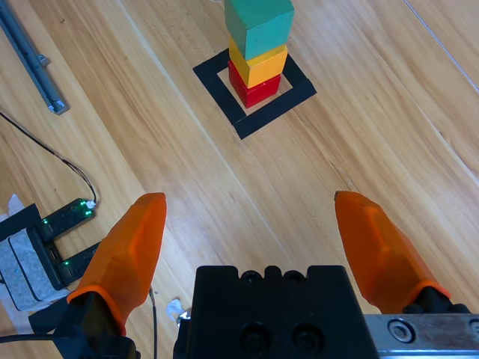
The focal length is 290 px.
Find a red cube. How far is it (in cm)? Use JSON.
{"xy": [253, 95], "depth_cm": 30.6}
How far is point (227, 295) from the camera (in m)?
0.074
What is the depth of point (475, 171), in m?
0.319
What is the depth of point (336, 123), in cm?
32.7
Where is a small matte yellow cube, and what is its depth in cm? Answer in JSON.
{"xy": [265, 66], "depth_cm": 26.4}
